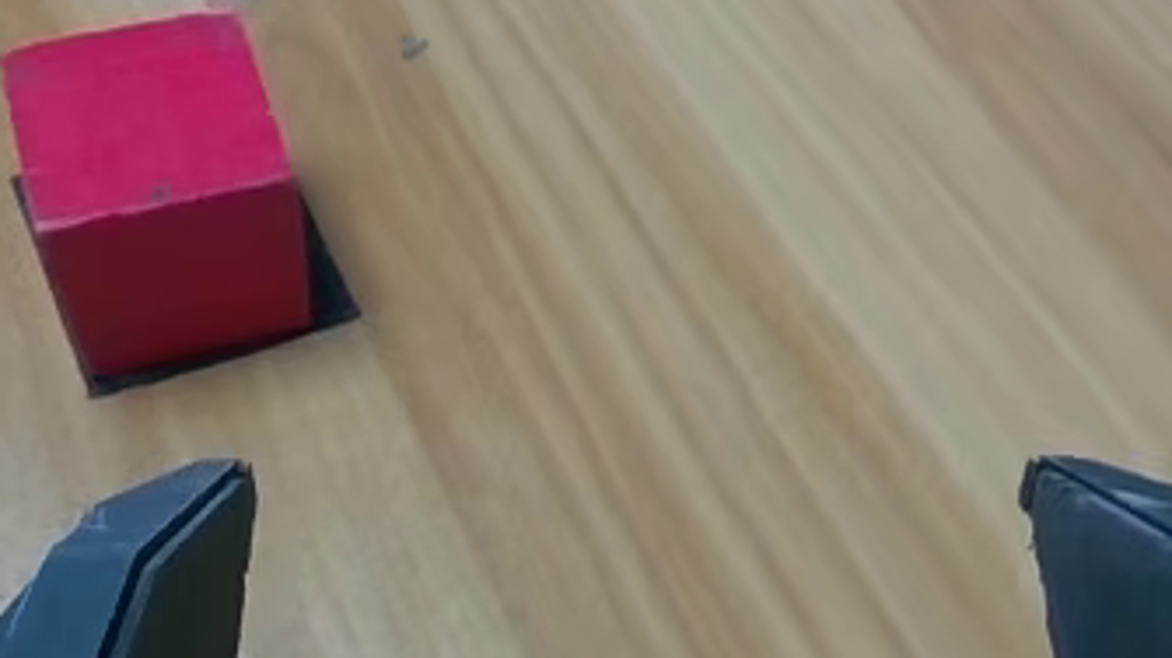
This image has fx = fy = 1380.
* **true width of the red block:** 40 mm
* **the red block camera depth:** 210 mm
